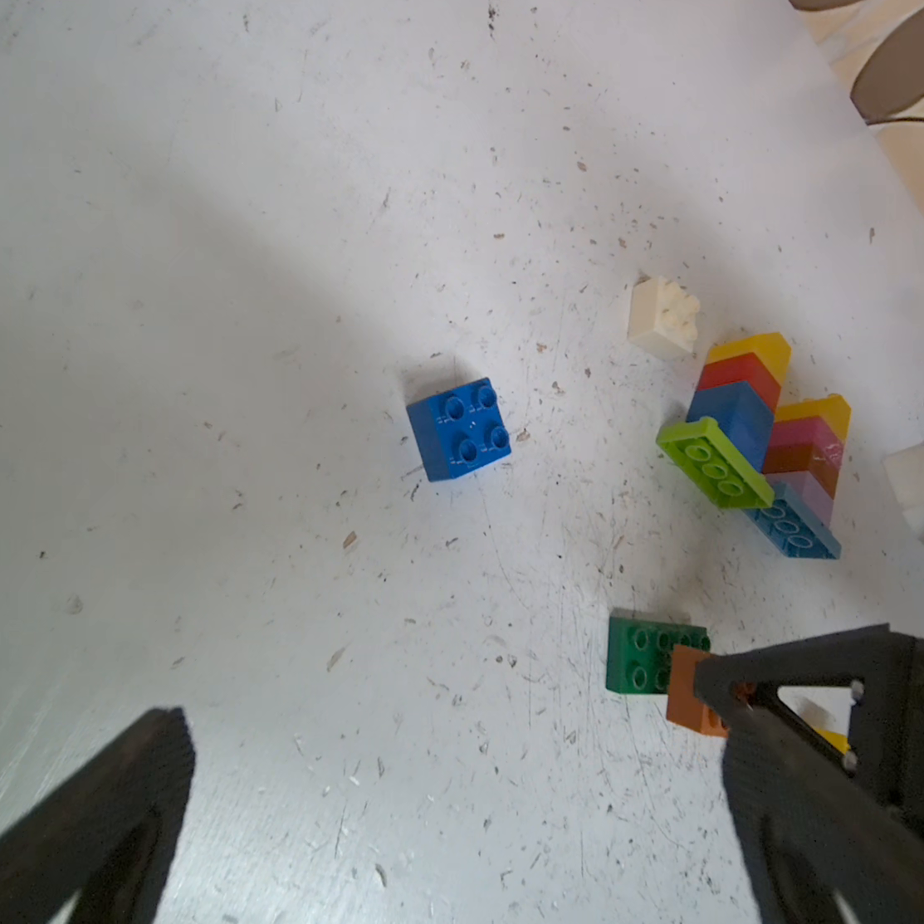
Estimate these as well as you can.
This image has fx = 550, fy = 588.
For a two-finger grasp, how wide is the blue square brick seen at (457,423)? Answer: Probably around 1.4 inches.
